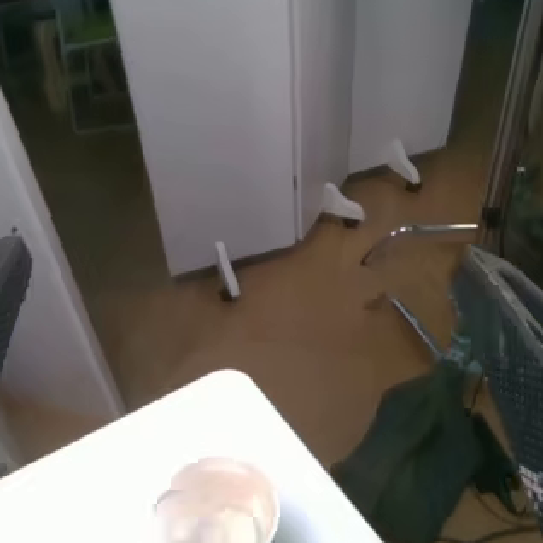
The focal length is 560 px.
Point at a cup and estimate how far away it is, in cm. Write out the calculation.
Position in the image: (219, 509)
Opposite edges: (157, 517), (279, 517)
Size in the image = 279 − 157 = 122 px
Real size ≈ 7.4 cm
Distance from the camera = focal length × real size ÷ size in the image = 560 × 7.4 ÷ 122 = 34.0 cm
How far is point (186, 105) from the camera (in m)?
1.328
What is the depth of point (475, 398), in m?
1.183
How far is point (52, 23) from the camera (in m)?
2.452
